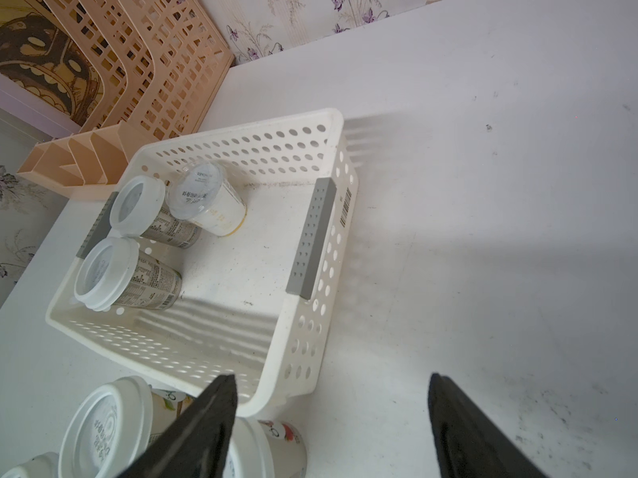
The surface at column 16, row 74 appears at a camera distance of 43cm.
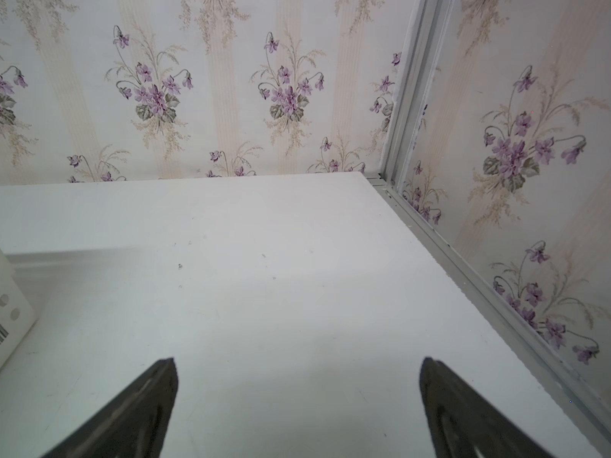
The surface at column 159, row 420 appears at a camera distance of 8cm.
